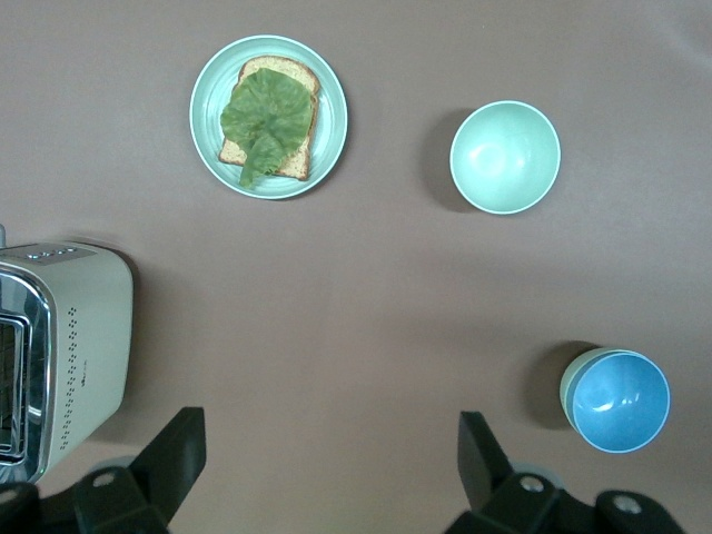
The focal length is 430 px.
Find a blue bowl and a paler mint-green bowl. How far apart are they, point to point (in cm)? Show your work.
Blue bowl: pixel (614, 389), depth ≈ 60.7 cm
Paler mint-green bowl: pixel (505, 152), depth ≈ 56.2 cm
Difference across the image ≈ 36.6 cm
Depth difference = 60.7 − 56.2 = 4.5 cm
Straight-line distance = √(difference across the image² + depth difference²) = √(36.6² + 4.5²) = 36.9 cm
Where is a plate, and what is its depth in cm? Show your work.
Location: (216, 82)
Edges: (268, 36), (268, 198)
Size in pixels = 198 − 36 = 162 px
Real size ≈ 20.0 cm
Distance from the camera = focal length × real size / size in pixels = 430 × 20.0 / 162 = 53.1 cm
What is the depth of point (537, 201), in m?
0.58
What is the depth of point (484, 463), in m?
0.12
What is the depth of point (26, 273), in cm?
41.9
